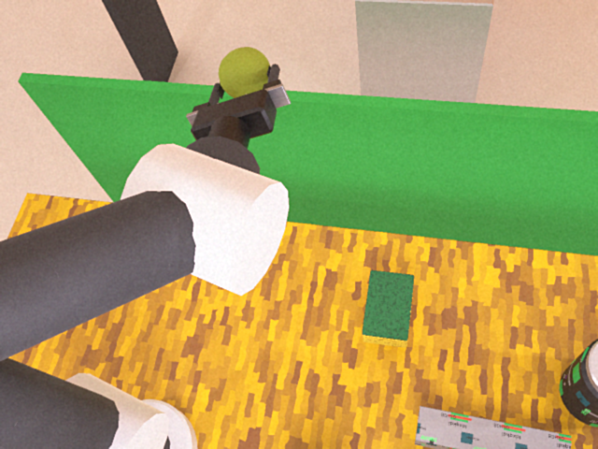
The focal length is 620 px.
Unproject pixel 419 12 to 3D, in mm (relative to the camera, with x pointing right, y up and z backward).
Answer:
(316, 557, -1634)

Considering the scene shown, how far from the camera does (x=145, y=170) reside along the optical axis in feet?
1.72

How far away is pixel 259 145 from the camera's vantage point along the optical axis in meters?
1.10

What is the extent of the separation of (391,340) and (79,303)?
1.708ft

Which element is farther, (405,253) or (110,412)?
(405,253)

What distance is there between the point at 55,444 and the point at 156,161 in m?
0.28

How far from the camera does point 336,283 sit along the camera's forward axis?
0.94 meters

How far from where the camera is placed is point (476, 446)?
0.78m

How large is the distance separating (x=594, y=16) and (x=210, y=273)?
85.39 inches

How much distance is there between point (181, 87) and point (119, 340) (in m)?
0.41

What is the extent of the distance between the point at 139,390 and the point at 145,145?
476mm

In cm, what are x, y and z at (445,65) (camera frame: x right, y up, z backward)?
(42.2, 45.7, -179.1)

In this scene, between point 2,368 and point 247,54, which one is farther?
point 247,54

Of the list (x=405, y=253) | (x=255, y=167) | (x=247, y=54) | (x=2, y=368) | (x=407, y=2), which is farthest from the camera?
(x=407, y=2)

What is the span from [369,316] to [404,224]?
1.380 feet

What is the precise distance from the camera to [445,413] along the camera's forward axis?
0.80 meters

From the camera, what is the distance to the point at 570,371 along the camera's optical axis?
0.78 metres

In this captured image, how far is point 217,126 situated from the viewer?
628 mm

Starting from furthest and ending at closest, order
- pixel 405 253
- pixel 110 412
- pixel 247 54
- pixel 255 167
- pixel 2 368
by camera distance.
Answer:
1. pixel 405 253
2. pixel 247 54
3. pixel 110 412
4. pixel 255 167
5. pixel 2 368

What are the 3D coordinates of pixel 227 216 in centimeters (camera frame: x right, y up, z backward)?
(-5.7, 0.6, -49.2)

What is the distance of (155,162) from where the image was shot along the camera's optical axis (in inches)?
20.70

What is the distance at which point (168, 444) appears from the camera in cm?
82.5

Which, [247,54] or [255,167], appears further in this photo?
[247,54]
